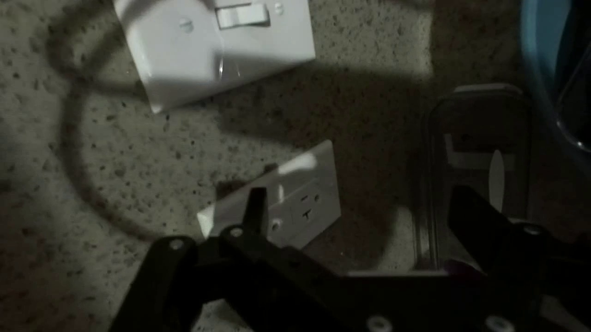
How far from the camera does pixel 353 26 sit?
251 mm

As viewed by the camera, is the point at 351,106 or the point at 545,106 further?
the point at 351,106

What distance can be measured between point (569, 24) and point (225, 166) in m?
0.199

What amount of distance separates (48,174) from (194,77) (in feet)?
0.243

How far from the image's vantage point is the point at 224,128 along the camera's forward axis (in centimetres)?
18.8

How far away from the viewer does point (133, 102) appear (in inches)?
5.93

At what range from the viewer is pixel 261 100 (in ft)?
0.665

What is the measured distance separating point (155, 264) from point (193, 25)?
0.115 m

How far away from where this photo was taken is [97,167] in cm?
14.6

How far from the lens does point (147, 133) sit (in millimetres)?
158

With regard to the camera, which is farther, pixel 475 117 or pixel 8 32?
pixel 475 117

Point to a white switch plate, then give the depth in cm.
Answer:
(180, 60), 15.9 cm

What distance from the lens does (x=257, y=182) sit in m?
0.212

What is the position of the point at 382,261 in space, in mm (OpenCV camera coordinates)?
(91, 102, 364)

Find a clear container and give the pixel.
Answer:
(480,120)

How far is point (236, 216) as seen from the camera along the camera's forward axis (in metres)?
0.201

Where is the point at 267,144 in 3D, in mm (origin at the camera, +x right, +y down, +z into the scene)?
(-19, -14, 213)

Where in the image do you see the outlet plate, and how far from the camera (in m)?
(318, 184), 0.249 m

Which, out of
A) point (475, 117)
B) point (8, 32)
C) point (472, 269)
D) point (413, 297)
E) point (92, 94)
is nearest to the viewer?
point (413, 297)

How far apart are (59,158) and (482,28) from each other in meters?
0.314
